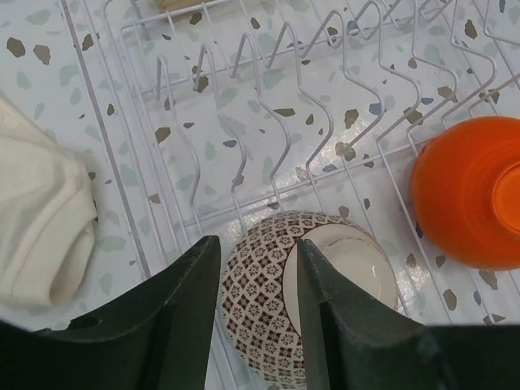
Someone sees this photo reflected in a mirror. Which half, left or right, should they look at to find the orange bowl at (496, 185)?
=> Left.
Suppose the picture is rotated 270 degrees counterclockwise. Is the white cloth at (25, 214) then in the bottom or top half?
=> Top.
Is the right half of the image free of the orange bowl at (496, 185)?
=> No.
